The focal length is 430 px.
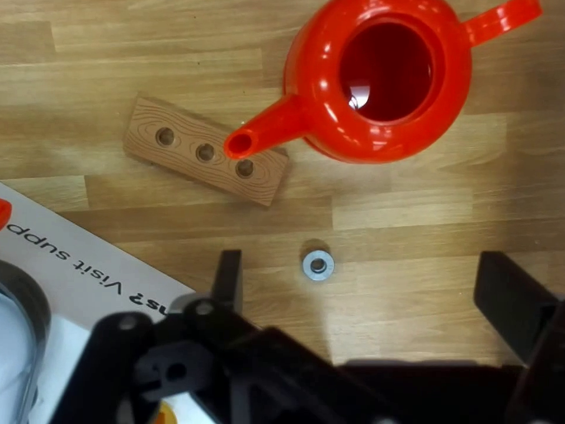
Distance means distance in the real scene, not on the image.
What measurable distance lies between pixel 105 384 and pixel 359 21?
202 mm

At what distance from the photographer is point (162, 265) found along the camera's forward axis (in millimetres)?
331

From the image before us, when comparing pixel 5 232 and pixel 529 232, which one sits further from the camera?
pixel 529 232

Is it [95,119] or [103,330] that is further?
[95,119]

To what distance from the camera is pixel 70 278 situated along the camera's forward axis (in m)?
0.26

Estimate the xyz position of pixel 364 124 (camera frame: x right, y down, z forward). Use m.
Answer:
(0.044, -0.047, 0.232)

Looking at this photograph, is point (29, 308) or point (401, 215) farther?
point (401, 215)

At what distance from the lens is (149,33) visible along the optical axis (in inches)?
11.75

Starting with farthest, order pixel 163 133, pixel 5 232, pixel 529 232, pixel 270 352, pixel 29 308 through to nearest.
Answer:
1. pixel 529 232
2. pixel 163 133
3. pixel 5 232
4. pixel 29 308
5. pixel 270 352

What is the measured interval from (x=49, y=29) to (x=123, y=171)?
10.6 cm

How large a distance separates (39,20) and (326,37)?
8.12 inches

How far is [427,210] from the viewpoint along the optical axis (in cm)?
32.5

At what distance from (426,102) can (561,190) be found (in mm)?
168

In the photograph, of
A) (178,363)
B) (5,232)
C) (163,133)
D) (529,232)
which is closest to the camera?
(178,363)

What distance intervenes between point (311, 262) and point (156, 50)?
0.19 m

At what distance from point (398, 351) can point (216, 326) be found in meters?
0.28

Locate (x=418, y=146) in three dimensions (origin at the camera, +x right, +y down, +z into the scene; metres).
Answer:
(0.074, -0.036, 0.236)

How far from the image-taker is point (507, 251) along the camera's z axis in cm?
33.3

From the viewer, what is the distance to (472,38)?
22.3cm

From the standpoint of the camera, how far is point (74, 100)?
0.31 metres

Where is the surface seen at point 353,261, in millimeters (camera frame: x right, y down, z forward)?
(55, 38, 333)

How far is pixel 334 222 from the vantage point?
1.070 ft

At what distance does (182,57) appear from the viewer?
30.2 centimetres
